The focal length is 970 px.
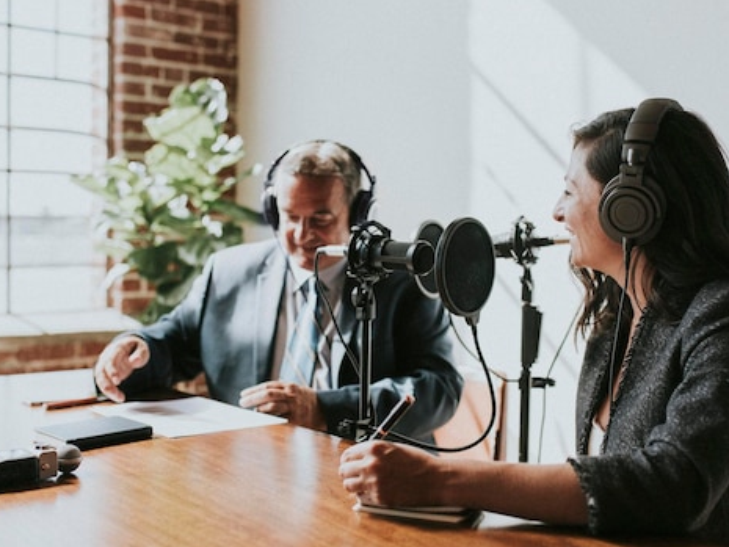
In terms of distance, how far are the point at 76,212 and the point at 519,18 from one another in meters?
2.27

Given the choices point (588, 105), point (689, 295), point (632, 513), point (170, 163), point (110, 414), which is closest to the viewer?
point (632, 513)

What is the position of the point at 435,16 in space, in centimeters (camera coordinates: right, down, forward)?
(25, -92, 345)

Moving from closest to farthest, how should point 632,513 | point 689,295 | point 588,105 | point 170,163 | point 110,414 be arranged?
point 632,513 < point 689,295 < point 110,414 < point 588,105 < point 170,163

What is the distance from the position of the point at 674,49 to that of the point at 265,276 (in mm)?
1294

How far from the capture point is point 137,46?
4355mm

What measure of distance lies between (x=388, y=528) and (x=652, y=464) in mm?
346

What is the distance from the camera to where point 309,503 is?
1367 mm

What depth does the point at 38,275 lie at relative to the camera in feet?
14.1

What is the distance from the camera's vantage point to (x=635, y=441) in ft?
4.63

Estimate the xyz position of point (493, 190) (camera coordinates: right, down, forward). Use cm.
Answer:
(43, -28, 321)

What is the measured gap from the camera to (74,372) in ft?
8.47

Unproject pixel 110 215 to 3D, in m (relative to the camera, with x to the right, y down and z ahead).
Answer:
(-1.01, -0.23, 3.87)

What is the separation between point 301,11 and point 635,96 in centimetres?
190

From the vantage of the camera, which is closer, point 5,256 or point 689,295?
point 689,295

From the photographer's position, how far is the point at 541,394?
2985mm

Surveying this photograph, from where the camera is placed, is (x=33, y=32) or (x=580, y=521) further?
(x=33, y=32)

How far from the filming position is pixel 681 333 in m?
1.37

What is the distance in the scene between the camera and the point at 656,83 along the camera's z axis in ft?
8.81

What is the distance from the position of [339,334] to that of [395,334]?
0.25 meters

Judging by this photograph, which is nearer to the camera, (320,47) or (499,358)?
(499,358)

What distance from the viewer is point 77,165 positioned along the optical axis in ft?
14.3

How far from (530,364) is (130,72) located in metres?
3.05
